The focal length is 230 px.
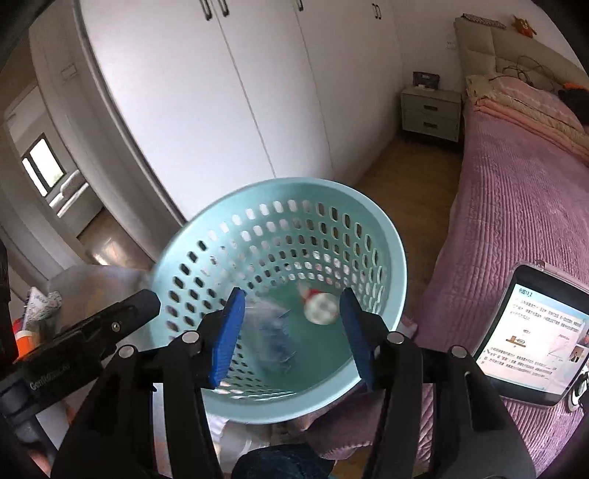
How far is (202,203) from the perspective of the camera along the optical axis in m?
0.607

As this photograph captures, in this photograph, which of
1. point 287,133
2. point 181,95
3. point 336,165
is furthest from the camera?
point 336,165

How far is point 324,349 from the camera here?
30.5 cm

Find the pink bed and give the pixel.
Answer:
[515,221]

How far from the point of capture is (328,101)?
2.920 feet

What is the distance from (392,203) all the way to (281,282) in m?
1.016

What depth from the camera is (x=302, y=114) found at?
2.628 feet

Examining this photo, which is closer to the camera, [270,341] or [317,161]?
[270,341]

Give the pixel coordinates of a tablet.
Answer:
[530, 332]

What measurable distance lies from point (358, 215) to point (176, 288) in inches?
9.08

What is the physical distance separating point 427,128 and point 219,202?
6.015 feet

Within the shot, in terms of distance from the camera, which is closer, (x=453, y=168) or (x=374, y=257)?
(x=374, y=257)

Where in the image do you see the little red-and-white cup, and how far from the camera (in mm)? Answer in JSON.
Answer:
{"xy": [320, 308], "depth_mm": 342}

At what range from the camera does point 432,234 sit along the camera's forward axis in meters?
0.977

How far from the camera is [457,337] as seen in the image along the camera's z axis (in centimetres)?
25.4

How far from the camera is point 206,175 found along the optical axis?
0.588 metres

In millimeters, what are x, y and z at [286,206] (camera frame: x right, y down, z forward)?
(-9, -44, 304)

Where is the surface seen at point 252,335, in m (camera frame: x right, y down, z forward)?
(-0.060, 0.140, 0.305)

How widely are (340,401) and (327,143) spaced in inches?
39.56

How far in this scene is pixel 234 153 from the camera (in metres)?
0.639
